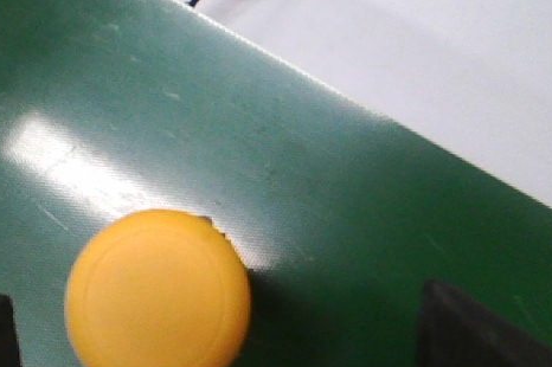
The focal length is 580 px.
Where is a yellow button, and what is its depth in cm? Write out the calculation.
Position in the image: (159, 291)
Opposite edges: (65, 306), (249, 306)
Apparent size = 249 - 65 = 184 px
Real size ≈ 3.8 cm
Depth = focal length · real size / apparent size = 580 · 3.8 / 184 = 12.0 cm
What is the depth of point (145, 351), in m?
0.115
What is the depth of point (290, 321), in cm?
18.6
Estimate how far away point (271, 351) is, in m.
0.185
